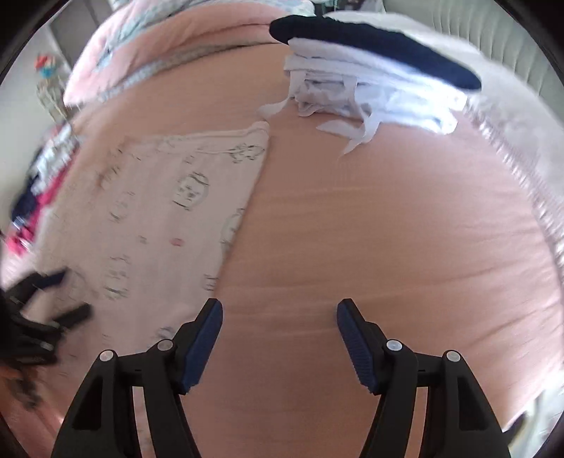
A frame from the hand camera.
Can you estimate how far pixel 376,242 is from pixel 354,340 in inches? Number only.
=> 2.8
how much further is pixel 286,118 than pixel 376,242 from the cam
(in inches) Number only.
=> 2.8
For pixel 166,336 and pixel 354,340, whose distance to the camera is larger?
=> pixel 166,336
Please determine how far apart pixel 321,73 and pixel 205,90 are. (in inches) Number only.
=> 9.0
What is the Euclidean distance between pixel 286,118 and pixel 275,111 in inches? Number only.
=> 0.7
Please compare pixel 321,73 and pixel 205,90 and say which is nearer to the camera.
=> pixel 321,73
